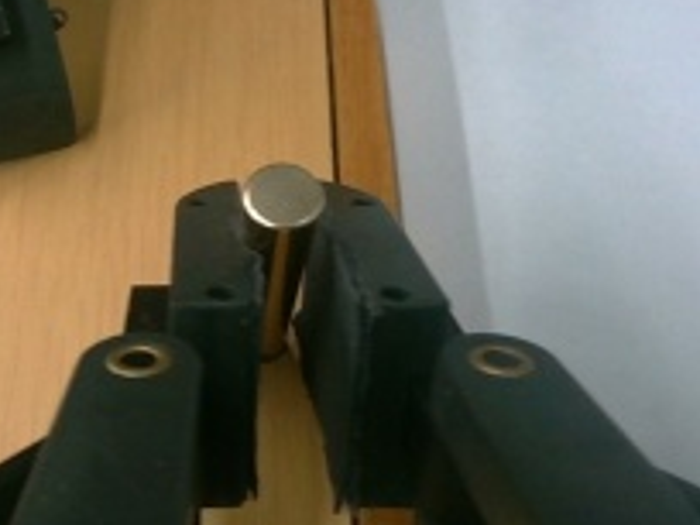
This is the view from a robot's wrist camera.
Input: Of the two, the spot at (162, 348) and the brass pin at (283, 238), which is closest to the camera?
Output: spot at (162, 348)
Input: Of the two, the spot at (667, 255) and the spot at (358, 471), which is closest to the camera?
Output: spot at (358, 471)
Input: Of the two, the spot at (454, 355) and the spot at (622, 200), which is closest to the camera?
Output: spot at (454, 355)
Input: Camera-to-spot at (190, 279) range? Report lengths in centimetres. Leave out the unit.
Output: 7.8
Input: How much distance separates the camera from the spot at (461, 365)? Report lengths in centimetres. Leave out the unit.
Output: 7.2
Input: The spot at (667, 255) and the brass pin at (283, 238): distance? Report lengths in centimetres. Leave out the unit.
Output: 6.2
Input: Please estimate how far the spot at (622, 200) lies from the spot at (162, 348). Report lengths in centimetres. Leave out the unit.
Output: 8.5
